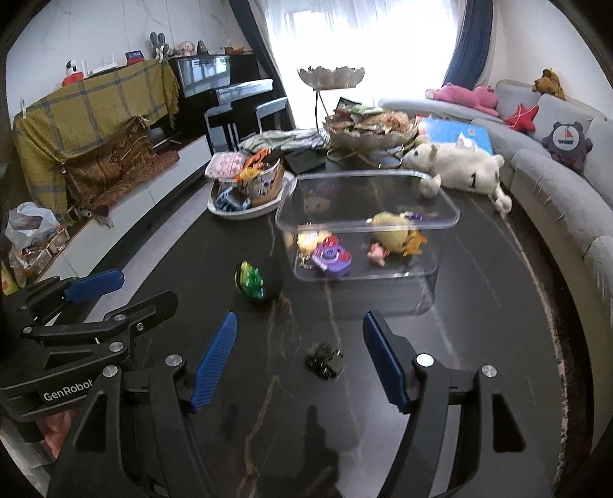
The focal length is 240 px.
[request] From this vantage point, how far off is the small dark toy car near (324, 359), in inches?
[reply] ~8.4 in
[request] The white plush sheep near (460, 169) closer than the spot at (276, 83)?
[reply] yep
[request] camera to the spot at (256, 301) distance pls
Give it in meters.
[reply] ~0.288 m
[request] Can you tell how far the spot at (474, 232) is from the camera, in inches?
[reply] ~13.8 in
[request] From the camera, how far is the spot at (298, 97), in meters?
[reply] ~2.322 m
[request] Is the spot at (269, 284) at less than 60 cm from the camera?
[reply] yep
